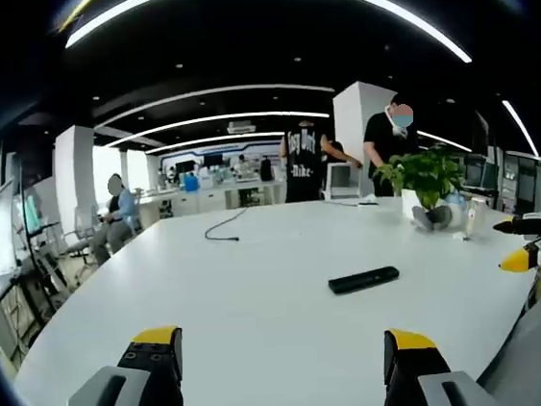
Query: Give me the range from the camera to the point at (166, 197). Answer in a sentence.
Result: The distance from the camera to the point at (166, 197) is 2.64 m.
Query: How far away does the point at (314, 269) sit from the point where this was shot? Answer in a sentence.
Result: Judging by eye, the point at (314, 269) is 0.41 m from the camera.
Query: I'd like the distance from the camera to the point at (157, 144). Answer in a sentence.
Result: The depth of the point at (157, 144) is 5.18 m.
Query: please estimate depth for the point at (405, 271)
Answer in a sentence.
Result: Along the camera's viewing axis, the point at (405, 271) is 0.34 m out.
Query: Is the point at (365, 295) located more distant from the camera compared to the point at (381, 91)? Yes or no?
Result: no
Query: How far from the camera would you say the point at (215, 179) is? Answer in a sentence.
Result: Along the camera's viewing axis, the point at (215, 179) is 3.58 m out.
